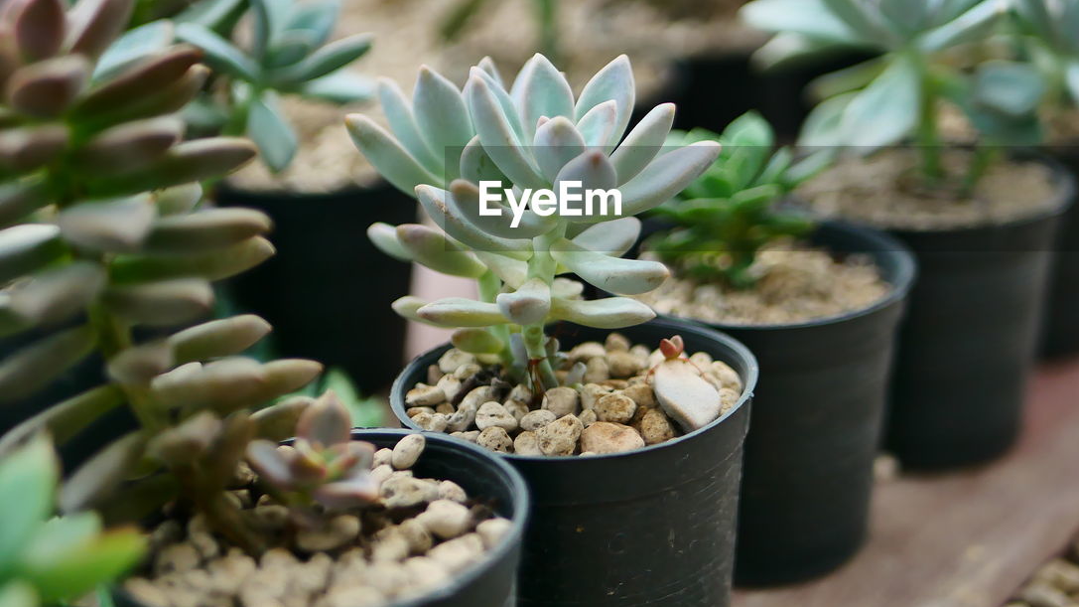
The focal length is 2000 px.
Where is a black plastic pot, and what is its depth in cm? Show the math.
Pixel: (817, 422)
Endpoints: (776, 583), (868, 229)
Span in the image = √((868 − 776)² + (583 − 229)²) = 366 px
Real span ≈ 8.5 cm
Depth = focal length × real span / span in the image = 2000 × 8.5 / 366 = 46.4 cm
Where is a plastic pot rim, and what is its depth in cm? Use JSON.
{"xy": [394, 606], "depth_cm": 33.8}
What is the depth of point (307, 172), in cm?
55.4
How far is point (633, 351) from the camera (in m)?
0.431
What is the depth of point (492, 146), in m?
0.380
